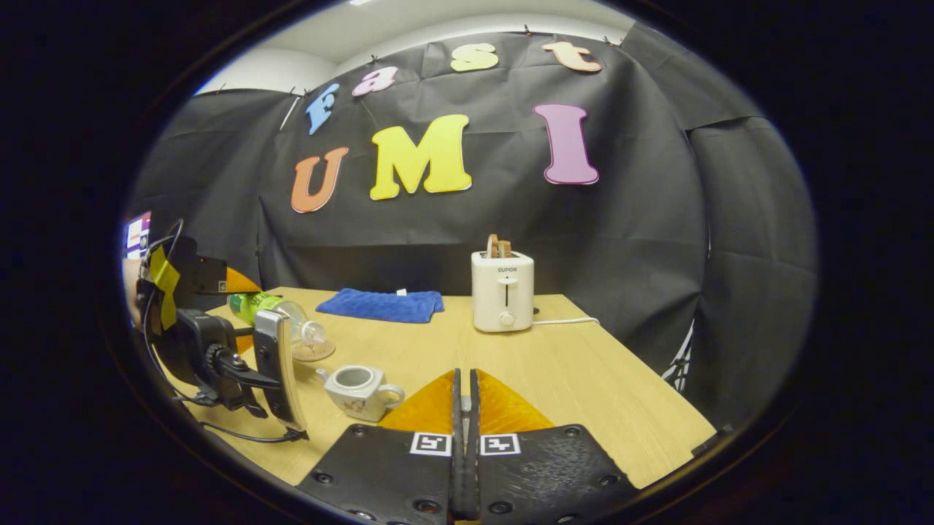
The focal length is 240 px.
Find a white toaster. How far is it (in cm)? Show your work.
Pixel: (500, 274)
Edge pixels: (472, 292), (532, 291)
Size in pixels = sqrt((532 - 472)^2 + (292 - 291)^2) = 60 px
Physical size: about 12.3 cm
Depth = focal length * physical size / size in pixels = 240 * 12.3 / 60 = 49.2 cm
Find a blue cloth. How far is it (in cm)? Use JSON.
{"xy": [368, 305], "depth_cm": 63.1}
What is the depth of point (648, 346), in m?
0.600
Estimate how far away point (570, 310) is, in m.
0.589
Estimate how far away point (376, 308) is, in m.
0.615
